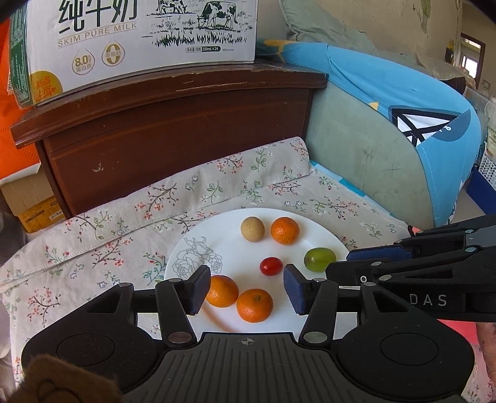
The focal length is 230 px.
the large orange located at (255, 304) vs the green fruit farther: the green fruit
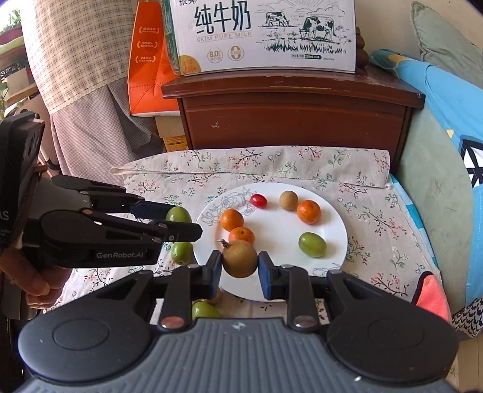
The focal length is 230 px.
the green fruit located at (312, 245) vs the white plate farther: the white plate
